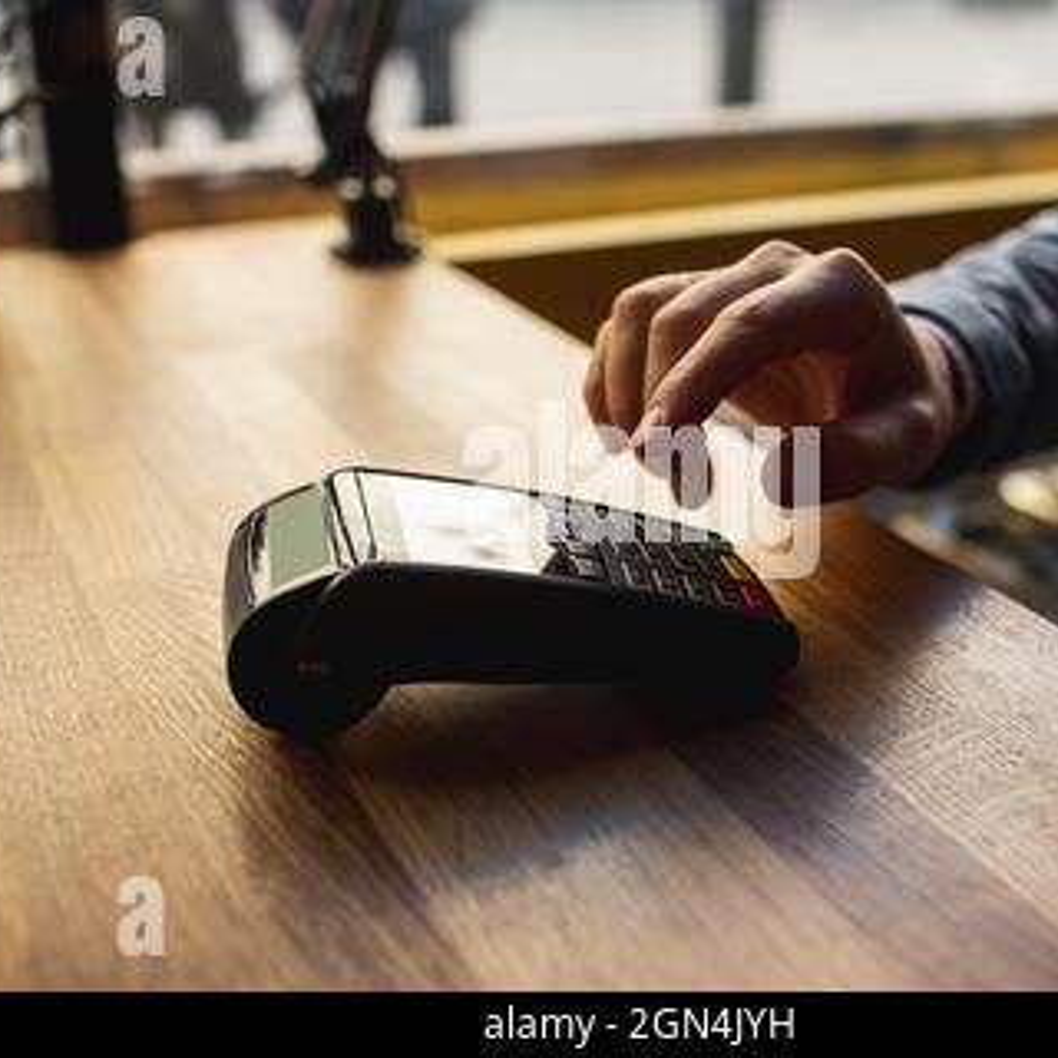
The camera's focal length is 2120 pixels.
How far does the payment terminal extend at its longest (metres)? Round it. 0.15 m.
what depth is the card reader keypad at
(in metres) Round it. 0.61 m.
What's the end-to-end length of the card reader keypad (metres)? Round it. 0.07 m.
